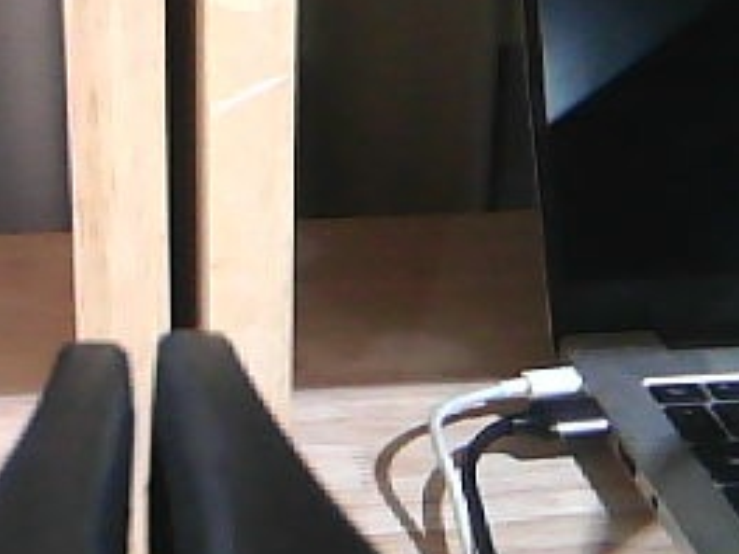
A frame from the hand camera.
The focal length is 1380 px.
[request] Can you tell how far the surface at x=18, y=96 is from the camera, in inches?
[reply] 24.5
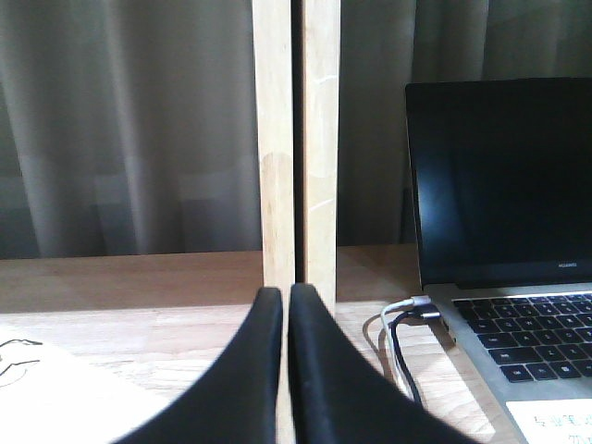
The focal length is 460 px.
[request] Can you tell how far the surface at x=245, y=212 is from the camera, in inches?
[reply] 25.4
